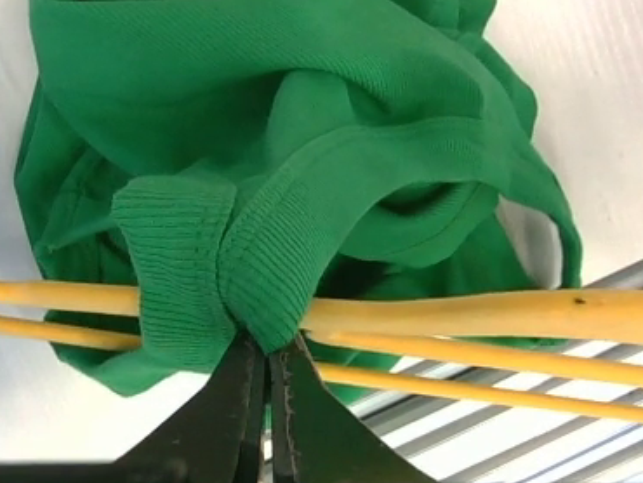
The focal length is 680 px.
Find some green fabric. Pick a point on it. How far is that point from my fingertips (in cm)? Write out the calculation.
Where the fingertips would meet: at (268, 344), depth ≈ 14.9 cm
Green fabric: at (331, 167), depth ≈ 15.9 cm
Forward = object depth - fingertip depth = 15.9 - 14.9 = 1.0 cm
Right of the fingertips ≈ 1.5 cm
Down from the fingertips ≈ -4.0 cm
Straight-line distance = sqrt(forward^2 + right^2 + down^2) = sqrt(1.0^2 + 1.5^2 + (-4.0)^2) = 4.4 cm
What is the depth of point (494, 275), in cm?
32.3
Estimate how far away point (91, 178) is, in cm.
27.2
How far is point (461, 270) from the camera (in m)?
0.314
